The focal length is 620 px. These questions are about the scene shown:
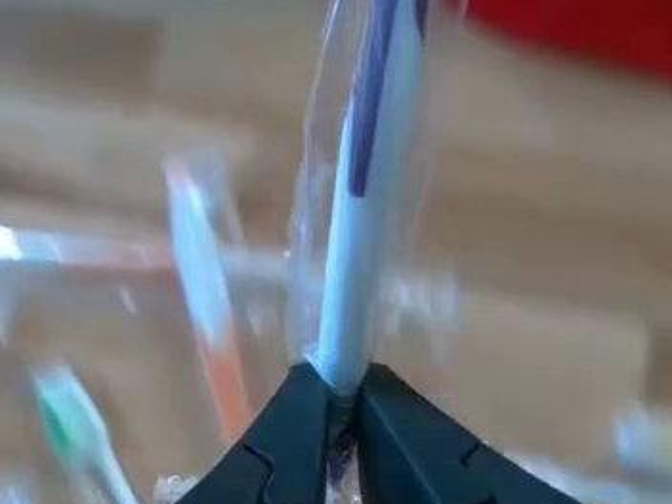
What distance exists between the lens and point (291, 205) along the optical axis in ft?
0.739

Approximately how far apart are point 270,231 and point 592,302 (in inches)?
4.35

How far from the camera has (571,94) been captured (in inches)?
8.91

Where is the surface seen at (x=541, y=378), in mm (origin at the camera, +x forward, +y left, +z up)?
(200, -65, -41)

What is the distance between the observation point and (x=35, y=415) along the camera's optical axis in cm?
21.2

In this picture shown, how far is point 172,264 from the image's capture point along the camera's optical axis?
0.731 feet

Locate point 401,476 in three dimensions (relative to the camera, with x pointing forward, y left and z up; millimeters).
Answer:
(72, -8, -26)

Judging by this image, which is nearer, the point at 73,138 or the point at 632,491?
the point at 632,491

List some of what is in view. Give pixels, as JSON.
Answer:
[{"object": "blue-handled toothbrush", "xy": [361, 165]}]

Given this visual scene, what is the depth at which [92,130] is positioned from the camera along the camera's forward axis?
0.796 feet

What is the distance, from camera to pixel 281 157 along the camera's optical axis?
0.757 feet

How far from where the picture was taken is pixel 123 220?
0.230 m

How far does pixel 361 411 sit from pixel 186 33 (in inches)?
8.11

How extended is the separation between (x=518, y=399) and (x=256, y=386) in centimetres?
8.5

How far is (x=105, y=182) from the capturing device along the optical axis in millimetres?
235

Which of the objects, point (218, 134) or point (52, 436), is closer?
point (52, 436)

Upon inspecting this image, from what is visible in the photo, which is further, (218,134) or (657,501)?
(218,134)

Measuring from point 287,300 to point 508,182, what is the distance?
0.087 meters
